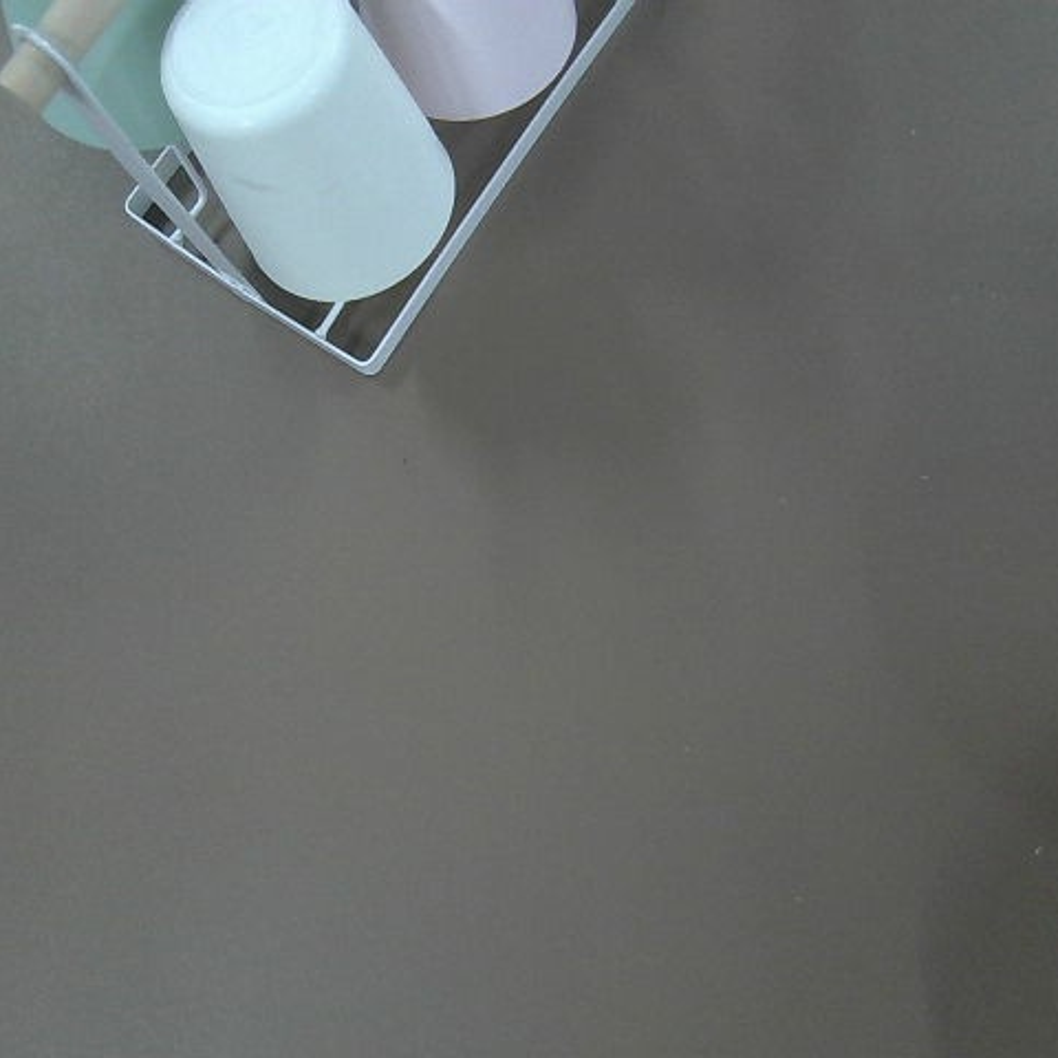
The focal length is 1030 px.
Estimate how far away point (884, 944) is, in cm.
38.1
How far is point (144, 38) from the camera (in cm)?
30.7
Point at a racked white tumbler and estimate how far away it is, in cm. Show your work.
Location: (327, 166)
Opposite edges: (217, 188), (397, 77)
Size in pixels = sqrt((397 - 217)^2 + (188 - 77)^2) = 211 px
Real size ≈ 6.3 cm
Depth = focal length * real size / size in pixels = 1030 * 6.3 / 211 = 30.8 cm
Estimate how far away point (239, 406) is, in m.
0.435
